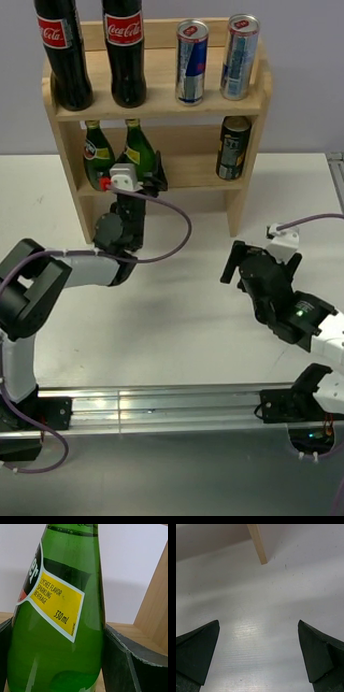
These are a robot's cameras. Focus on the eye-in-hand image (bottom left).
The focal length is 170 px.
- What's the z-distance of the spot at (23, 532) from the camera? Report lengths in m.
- About 0.369 m.
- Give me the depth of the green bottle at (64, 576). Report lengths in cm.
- Depth: 8.8 cm.
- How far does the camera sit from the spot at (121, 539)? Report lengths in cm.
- 45.0 cm.
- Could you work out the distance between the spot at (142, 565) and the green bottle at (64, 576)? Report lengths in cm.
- Close to 45.5 cm.
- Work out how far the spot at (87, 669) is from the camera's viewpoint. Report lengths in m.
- Somewhere near 0.103 m.
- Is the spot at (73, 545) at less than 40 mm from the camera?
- no
